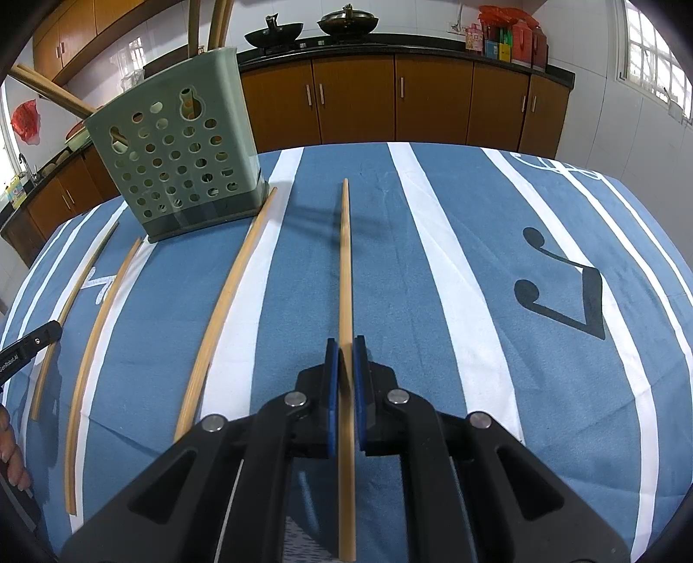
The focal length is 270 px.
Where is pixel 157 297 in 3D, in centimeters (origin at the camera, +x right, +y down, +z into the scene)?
(-14.0, 1.1, 16.2)

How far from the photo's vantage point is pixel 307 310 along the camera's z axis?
0.148 meters

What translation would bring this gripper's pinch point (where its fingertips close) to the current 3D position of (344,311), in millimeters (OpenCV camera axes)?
(-2, -21, 14)

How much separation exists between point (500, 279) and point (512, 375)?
6.6 cm

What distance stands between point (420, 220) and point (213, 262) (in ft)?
0.522

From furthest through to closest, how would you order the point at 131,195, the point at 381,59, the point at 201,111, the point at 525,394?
the point at 381,59 > the point at 131,195 > the point at 201,111 > the point at 525,394

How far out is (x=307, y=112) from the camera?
1.072 m

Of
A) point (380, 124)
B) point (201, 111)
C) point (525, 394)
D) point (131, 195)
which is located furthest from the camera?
point (380, 124)

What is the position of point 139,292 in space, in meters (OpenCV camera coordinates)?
(-0.166, 0.009, 0.167)

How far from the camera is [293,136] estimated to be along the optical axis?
116.0 cm

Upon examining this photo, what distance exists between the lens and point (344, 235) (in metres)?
0.181

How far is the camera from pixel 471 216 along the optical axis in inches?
7.70

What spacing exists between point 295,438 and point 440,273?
0.130 meters

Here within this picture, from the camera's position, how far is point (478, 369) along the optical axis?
0.382ft

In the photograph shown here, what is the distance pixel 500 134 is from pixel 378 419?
5.436 feet

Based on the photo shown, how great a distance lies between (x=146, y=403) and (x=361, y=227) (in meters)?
0.187

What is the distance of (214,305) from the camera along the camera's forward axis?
155 mm

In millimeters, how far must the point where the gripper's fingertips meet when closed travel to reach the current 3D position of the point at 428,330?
44

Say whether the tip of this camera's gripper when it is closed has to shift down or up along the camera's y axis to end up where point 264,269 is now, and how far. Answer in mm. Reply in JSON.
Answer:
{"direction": "up", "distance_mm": 45}

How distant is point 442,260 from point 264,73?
125.0 centimetres

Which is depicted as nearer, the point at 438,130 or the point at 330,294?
the point at 330,294

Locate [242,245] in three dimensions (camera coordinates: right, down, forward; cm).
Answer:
(-7.8, -2.8, 18.9)

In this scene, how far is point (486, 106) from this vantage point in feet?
3.403

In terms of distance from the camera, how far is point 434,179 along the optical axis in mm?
235

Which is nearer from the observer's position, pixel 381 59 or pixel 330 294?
pixel 330 294

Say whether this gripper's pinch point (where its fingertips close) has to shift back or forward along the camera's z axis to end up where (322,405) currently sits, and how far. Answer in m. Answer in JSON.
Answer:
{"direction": "back", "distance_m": 0.057}

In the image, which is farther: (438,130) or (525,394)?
(438,130)
